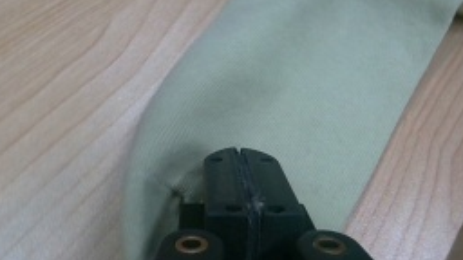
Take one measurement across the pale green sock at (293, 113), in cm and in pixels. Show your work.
Actual span ≈ 7.2 cm
Opposite edges: (195, 42), (372, 170)
Span in the image = sqrt((372 - 195)^2 + (170 - 42)^2) = 218 px
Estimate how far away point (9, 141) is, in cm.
11.7
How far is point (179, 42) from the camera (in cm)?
13.7
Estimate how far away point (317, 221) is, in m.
0.10
